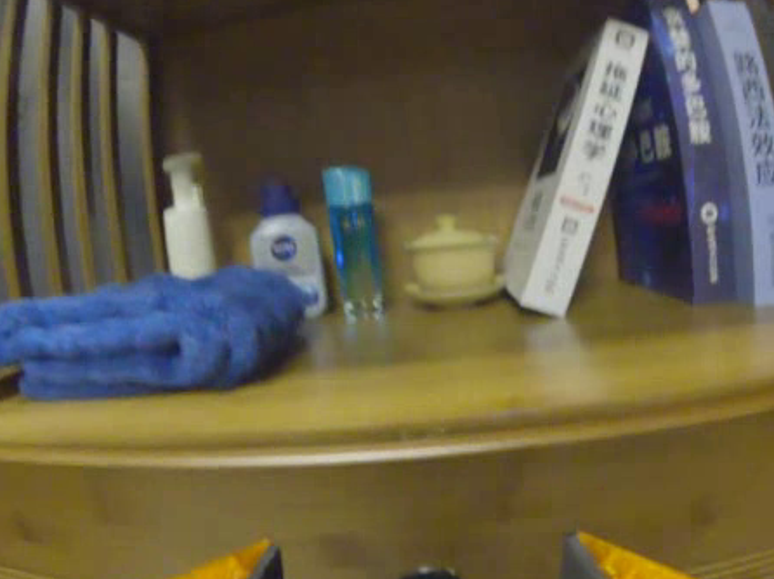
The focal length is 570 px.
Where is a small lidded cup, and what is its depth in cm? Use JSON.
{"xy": [453, 257], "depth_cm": 43.6}
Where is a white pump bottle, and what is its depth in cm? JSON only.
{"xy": [188, 219], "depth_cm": 47.6}
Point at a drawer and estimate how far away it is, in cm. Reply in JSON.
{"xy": [689, 519], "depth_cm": 20.9}
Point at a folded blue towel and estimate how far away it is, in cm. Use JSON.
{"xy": [148, 333], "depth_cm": 26.6}
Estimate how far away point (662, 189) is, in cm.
39.1
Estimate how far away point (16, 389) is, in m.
0.295
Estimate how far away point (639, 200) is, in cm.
44.3
